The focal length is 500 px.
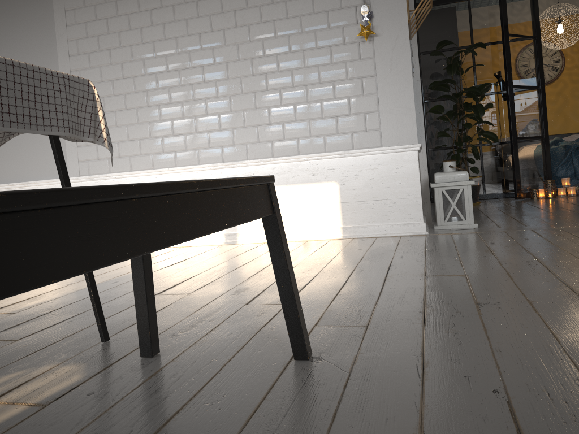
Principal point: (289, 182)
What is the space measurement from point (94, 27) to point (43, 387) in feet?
10.9

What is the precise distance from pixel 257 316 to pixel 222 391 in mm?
578

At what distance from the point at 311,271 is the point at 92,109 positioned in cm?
128

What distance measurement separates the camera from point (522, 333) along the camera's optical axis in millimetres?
1283

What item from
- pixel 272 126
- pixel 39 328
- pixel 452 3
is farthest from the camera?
pixel 452 3

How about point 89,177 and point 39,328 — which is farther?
point 89,177

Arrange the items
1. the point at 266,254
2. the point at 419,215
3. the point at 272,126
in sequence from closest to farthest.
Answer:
the point at 266,254, the point at 419,215, the point at 272,126

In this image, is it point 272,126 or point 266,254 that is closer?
point 266,254

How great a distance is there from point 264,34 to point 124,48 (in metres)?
1.14

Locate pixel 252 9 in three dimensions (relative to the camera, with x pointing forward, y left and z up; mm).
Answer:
(3547, 263, 1231)

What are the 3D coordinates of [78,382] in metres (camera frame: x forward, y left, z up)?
(1.20, 0.51, -0.48)

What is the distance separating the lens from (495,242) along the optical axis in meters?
2.72

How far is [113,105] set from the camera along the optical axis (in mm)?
3872

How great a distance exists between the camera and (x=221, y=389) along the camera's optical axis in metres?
1.09

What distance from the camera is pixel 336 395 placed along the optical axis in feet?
3.31

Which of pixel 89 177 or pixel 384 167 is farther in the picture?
pixel 89 177

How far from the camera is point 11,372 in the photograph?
51.5 inches

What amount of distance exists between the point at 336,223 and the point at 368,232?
234 millimetres

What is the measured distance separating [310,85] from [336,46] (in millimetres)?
313

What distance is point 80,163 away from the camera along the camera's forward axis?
3972 millimetres

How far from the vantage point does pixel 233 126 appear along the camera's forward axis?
11.9 ft

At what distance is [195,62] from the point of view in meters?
3.68

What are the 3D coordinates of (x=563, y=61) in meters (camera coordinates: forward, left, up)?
(7.89, -4.32, 1.92)
